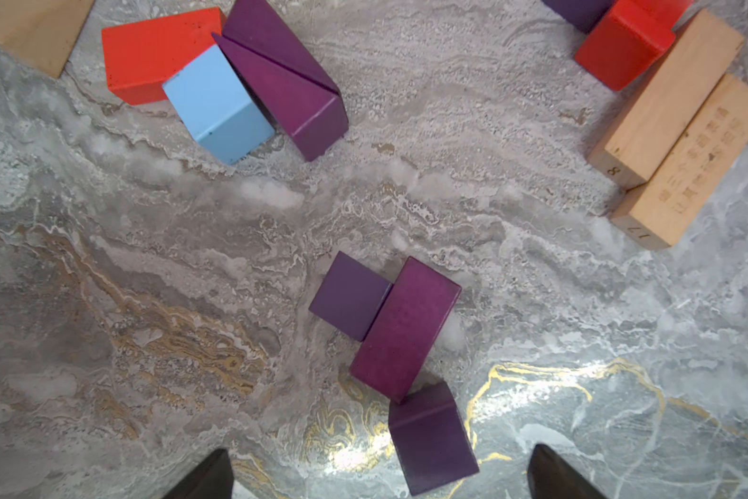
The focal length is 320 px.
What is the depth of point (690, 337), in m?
0.157
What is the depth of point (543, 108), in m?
0.162
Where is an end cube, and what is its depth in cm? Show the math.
Pixel: (432, 440)
Edge pixels: (395, 449), (463, 425)
Size in pixels = sqrt((463 - 395)^2 + (449 - 425)^2) = 72 px
Physical size ≈ 3.0 cm
Distance = focal length * physical size / size in pixels = 320 * 3.0 / 72 = 13.3 cm
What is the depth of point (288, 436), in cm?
16.5
